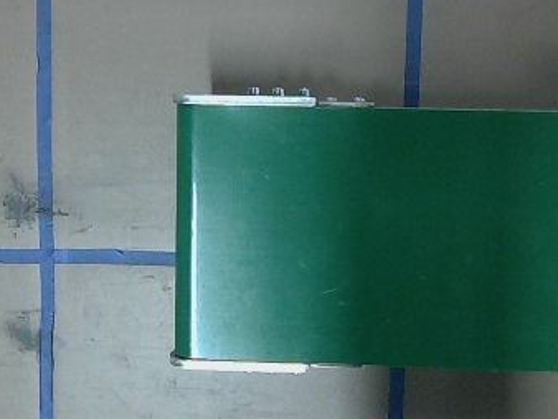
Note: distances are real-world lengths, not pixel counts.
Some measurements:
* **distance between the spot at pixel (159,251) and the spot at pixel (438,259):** 18.9 cm
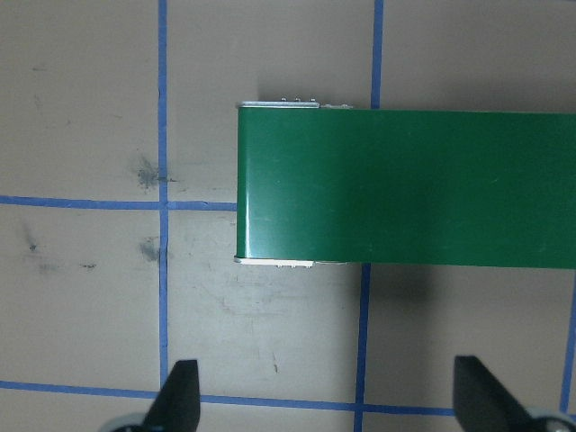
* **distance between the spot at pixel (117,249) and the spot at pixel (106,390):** 18.0 cm
